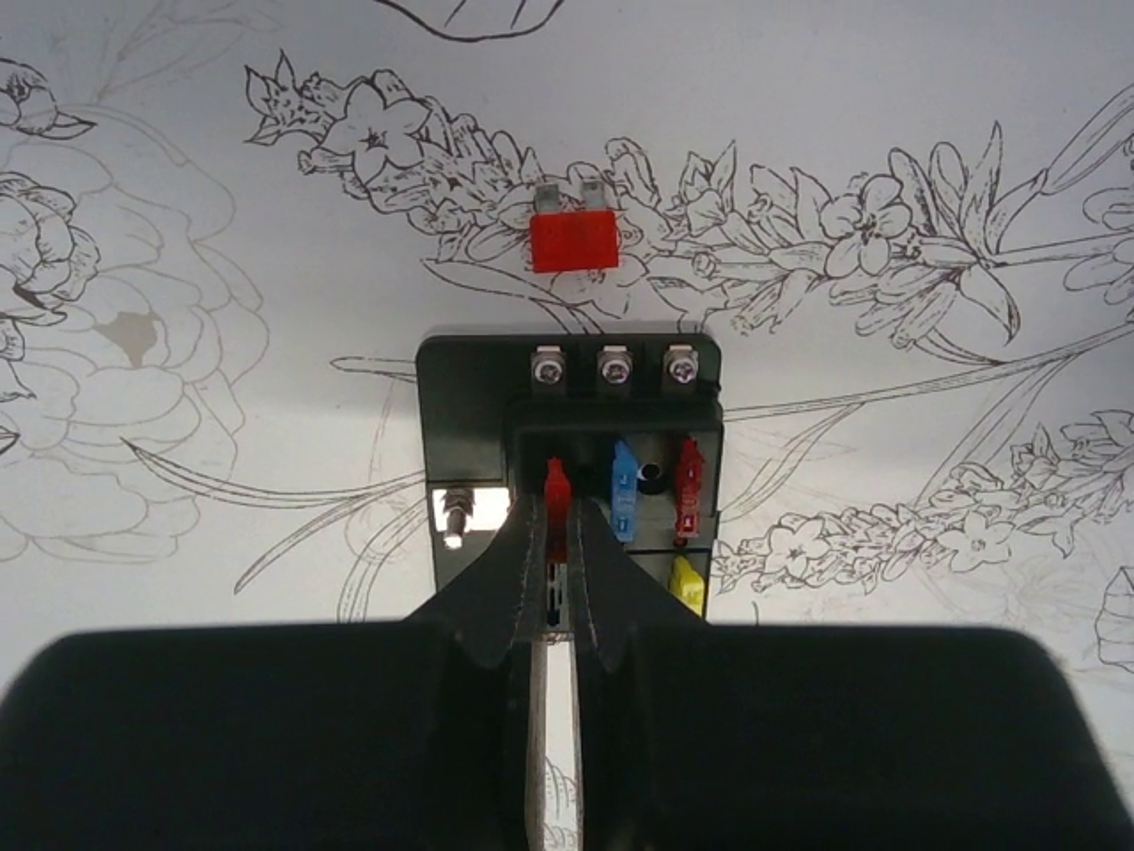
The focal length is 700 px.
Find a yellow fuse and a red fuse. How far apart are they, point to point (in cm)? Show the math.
Yellow fuse: at (683, 575), depth ≈ 16.5 cm
Red fuse: at (691, 465), depth ≈ 15.4 cm
Difference in the image plane ≈ 2.7 cm
Depth difference = 16.5 − 15.4 = 1.1 cm
Straight-line distance = √(difference in the image plane² + depth difference²) = √(2.7² + 1.1²) = 2.9 cm
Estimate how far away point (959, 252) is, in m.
0.159
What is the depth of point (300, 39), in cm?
13.6
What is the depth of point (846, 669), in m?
0.032
